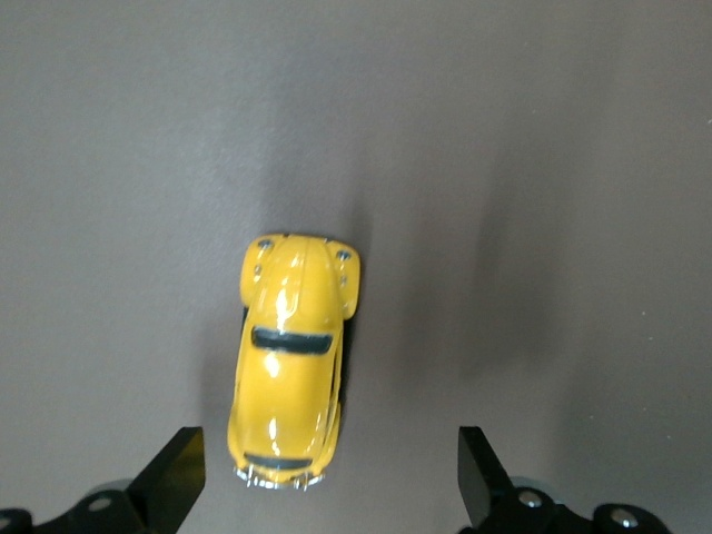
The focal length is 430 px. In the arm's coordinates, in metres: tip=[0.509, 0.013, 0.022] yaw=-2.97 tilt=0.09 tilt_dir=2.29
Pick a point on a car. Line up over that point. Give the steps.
Car: pixel (288, 362)
Going straight down, the gripper lands at: (332, 422)
Offset right in the picture: about -0.015 m
Offset up in the picture: about 0.028 m
Picture right, in the arm's axes = (cos(yaw), sin(yaw)) = (cos(-2.97), sin(-2.97)) = (-0.985, -0.171)
Picture up, in the arm's axes = (-sin(yaw), cos(yaw)) = (0.171, -0.985)
Move = offset right * picture right + offset up * picture up = -0.015 * (-0.985, -0.171) + 0.028 * (0.171, -0.985) = (0.020, -0.025) m
Goal = tip + move = (0.509, 0.013) + (0.020, -0.025) = (0.529, -0.012) m
Distance to move = sqrt(0.020^2 + (-0.025)^2) = 0.032 m
Lined up to begin with (within 0.02 m)? 0.032 >= 0.02, so no
